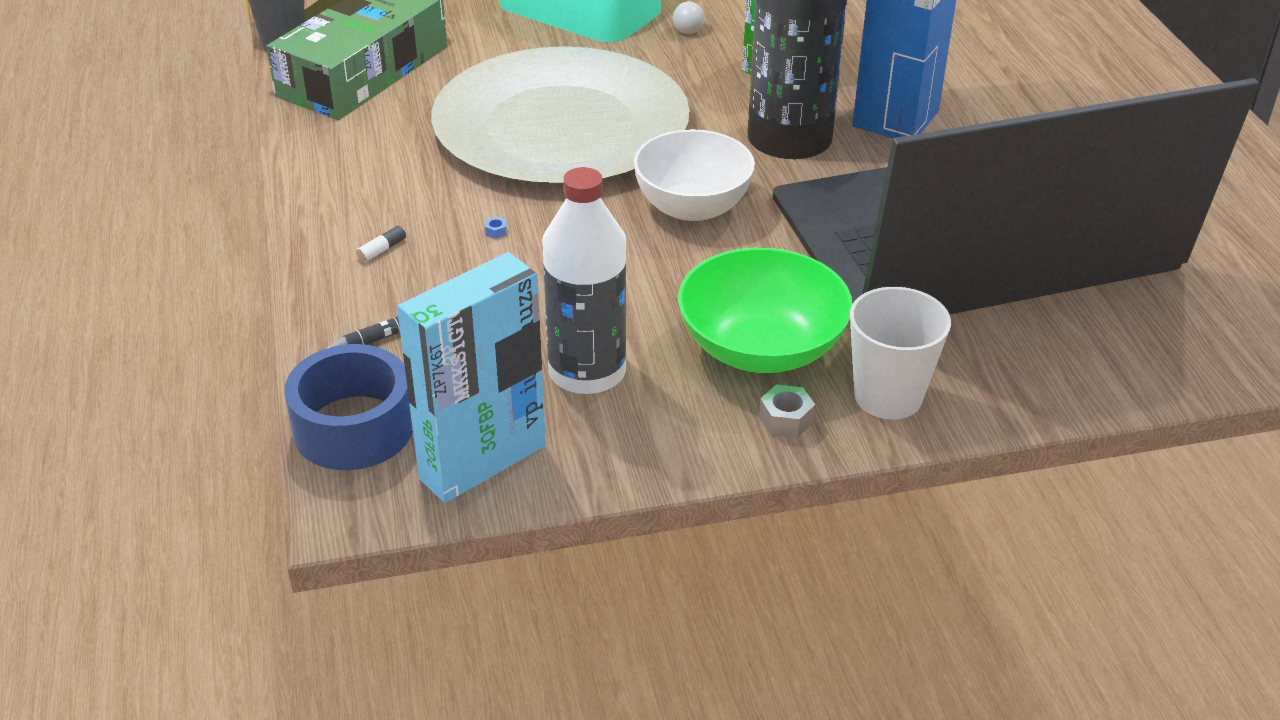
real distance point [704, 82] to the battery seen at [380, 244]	0.44 meters
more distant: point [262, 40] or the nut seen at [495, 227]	Point [262, 40]
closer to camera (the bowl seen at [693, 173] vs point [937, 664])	The bowl seen at [693, 173]
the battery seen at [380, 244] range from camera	1.39 meters
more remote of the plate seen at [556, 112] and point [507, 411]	The plate seen at [556, 112]
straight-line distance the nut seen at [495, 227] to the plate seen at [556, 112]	0.22 meters
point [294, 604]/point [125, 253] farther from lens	Point [125, 253]
